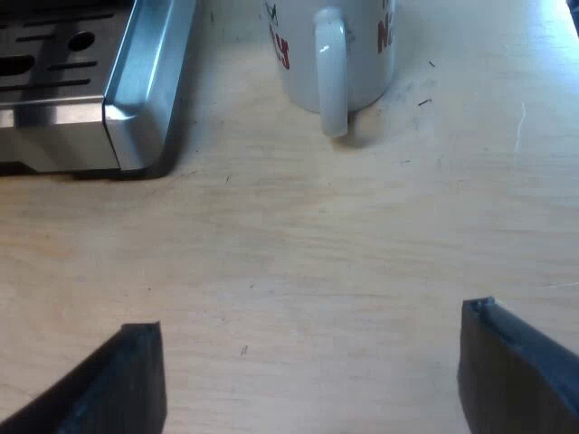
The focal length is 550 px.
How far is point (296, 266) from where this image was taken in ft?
1.040

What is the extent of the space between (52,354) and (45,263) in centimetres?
6.2

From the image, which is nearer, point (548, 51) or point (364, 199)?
point (364, 199)

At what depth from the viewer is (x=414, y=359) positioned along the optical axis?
11.00 inches

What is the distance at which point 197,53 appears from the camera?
0.429m

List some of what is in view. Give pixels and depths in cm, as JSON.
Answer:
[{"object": "white mug", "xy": [335, 54], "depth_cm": 29.8}]

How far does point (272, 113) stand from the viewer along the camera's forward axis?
0.384m

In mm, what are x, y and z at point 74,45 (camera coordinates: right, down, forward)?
(-148, -121, 370)

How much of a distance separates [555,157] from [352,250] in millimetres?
136

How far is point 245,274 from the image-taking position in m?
0.318

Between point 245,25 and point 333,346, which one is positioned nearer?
point 333,346

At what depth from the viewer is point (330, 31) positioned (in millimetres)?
298

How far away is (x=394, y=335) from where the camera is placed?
0.287 meters

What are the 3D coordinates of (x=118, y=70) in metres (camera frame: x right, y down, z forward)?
(-0.110, -0.096, 0.343)

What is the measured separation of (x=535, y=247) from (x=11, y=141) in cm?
31.7

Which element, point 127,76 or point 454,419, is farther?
point 127,76

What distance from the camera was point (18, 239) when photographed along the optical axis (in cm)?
35.4

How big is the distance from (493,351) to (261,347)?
210mm
